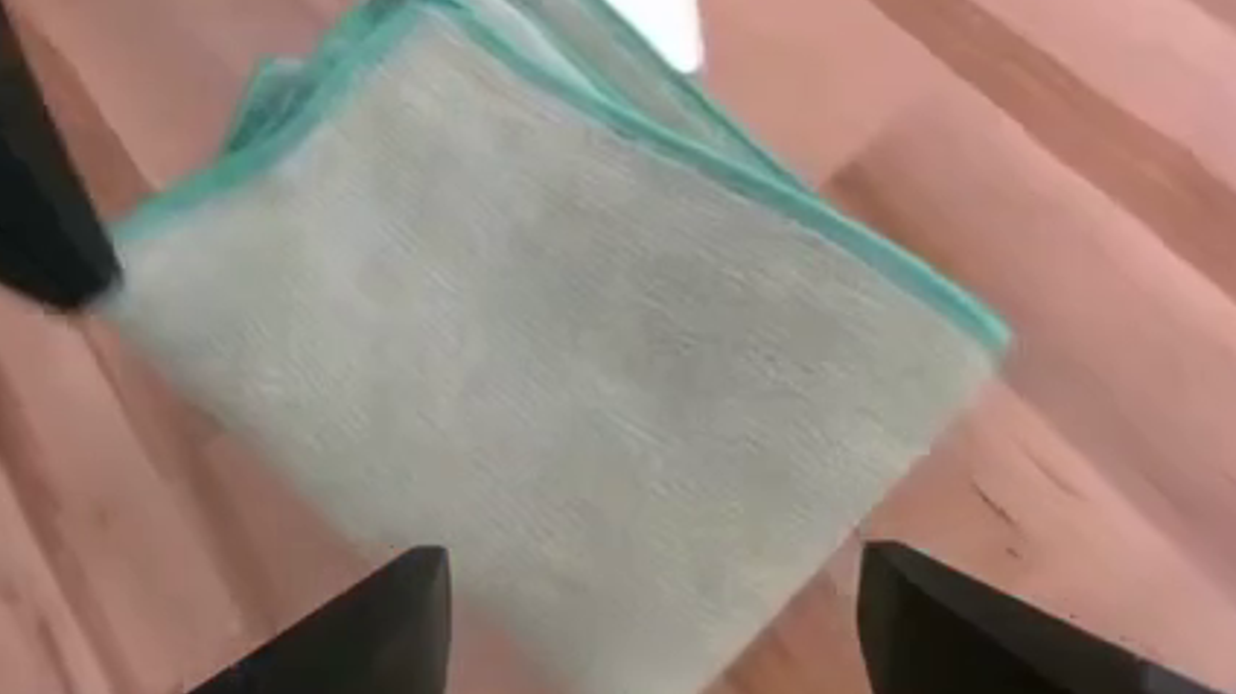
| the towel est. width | 14.5 cm. |
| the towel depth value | 23.3 cm. |
